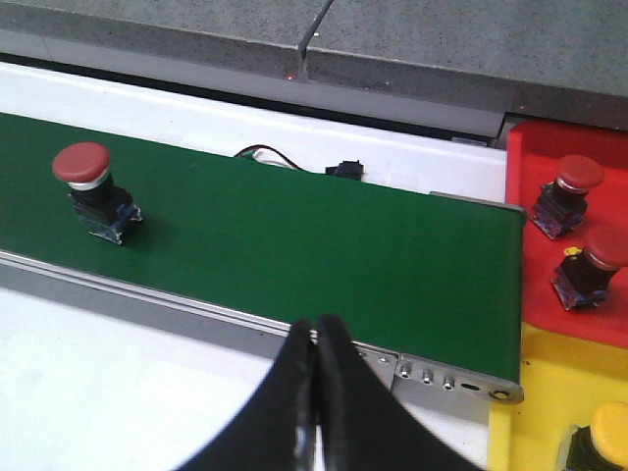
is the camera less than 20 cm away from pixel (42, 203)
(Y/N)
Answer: N.
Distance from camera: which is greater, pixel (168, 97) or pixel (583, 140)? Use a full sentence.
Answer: Comparing pixel (583, 140) and pixel (168, 97), the more distant object is pixel (168, 97).
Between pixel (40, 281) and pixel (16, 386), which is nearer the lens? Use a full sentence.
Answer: Looking at pixel (16, 386) and pixel (40, 281), the camera sits closer to pixel (16, 386).
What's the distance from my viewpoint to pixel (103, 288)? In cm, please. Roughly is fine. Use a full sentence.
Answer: The range from the camera to pixel (103, 288) is 38 cm.
